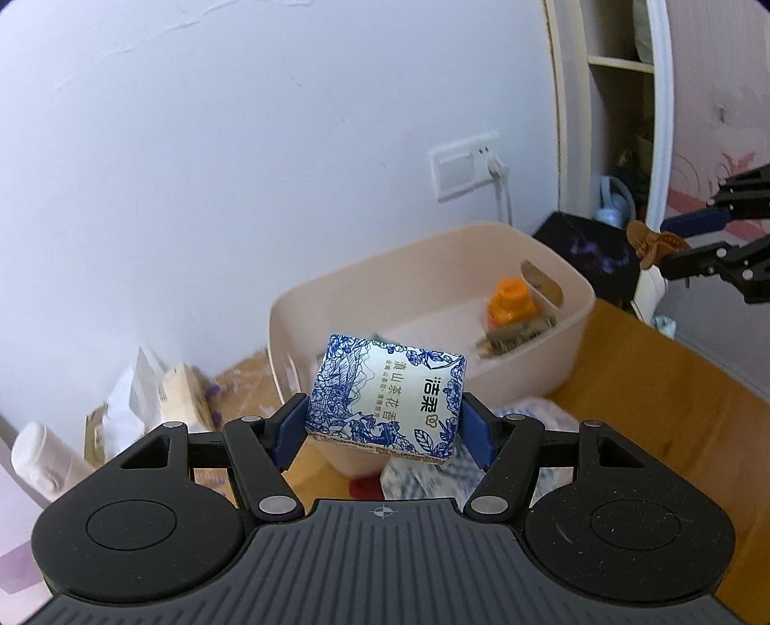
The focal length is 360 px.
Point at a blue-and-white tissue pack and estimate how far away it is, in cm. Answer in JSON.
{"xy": [385, 396], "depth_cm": 13.2}
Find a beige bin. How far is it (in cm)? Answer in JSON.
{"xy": [572, 327], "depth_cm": 26.5}
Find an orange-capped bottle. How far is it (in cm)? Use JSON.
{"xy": [510, 300], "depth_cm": 34.9}
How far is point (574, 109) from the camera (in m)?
0.610
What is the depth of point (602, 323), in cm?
39.5
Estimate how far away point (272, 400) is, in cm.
39.9
